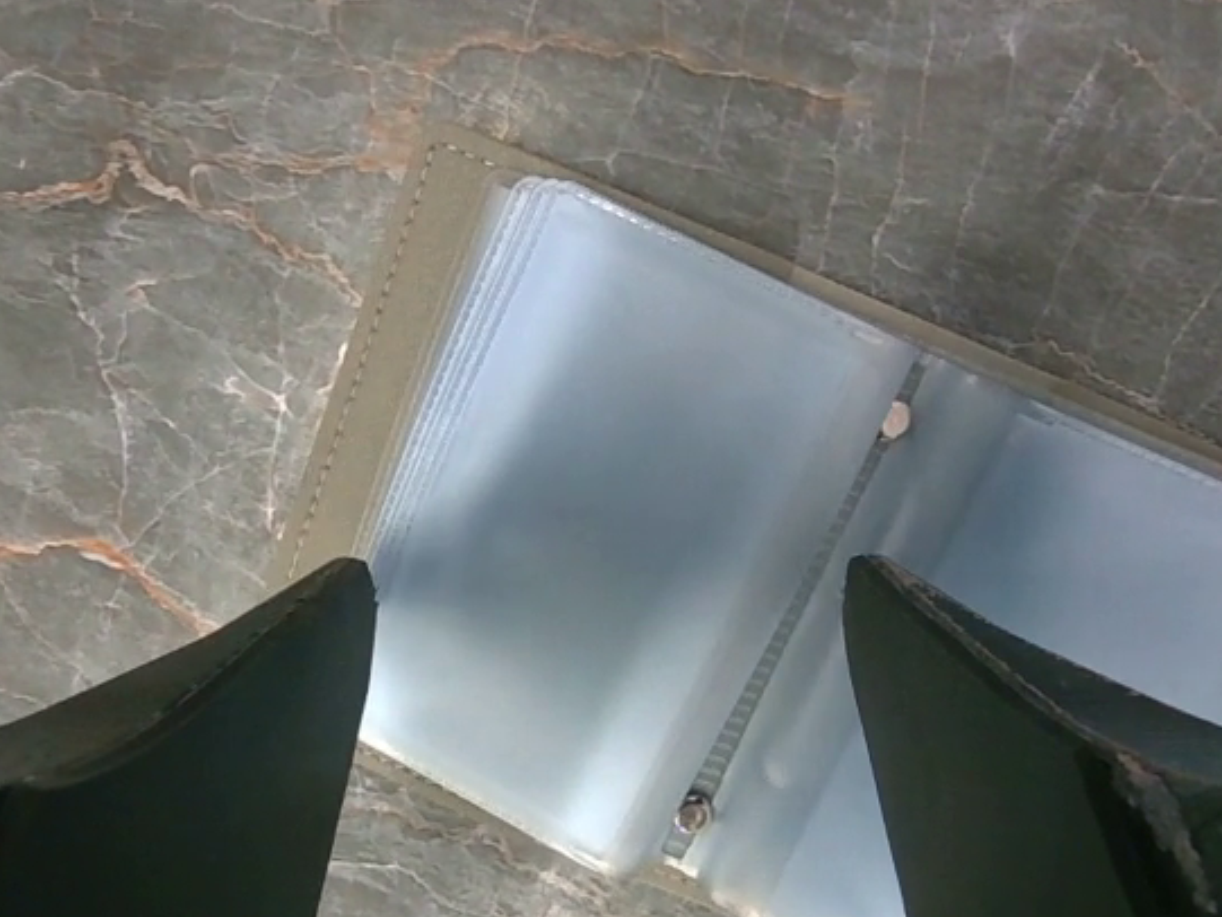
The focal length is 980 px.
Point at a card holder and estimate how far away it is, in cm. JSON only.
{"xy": [681, 552], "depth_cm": 15.7}
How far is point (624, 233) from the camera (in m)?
0.148
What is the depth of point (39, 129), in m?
0.156
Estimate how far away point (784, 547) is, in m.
0.155
